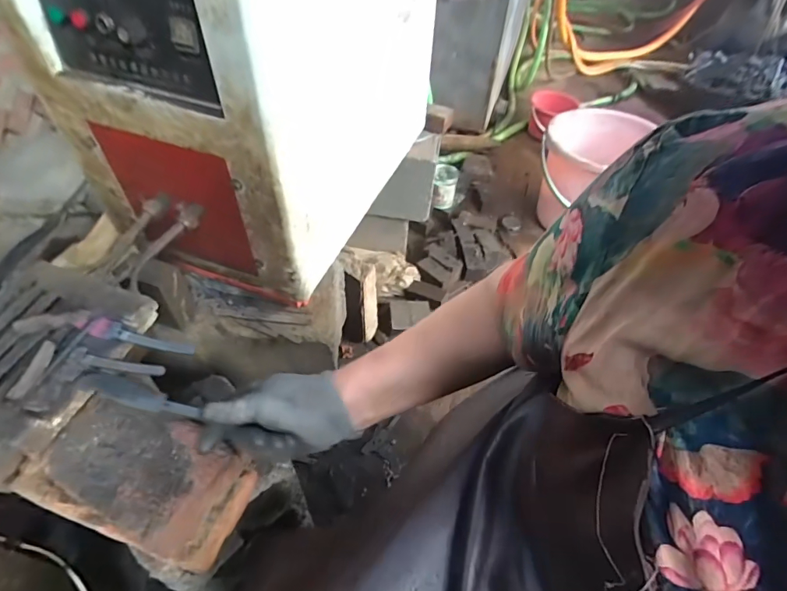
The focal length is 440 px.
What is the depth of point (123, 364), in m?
0.446
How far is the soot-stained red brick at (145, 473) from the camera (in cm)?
46.5
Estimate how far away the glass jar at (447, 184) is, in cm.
140.3
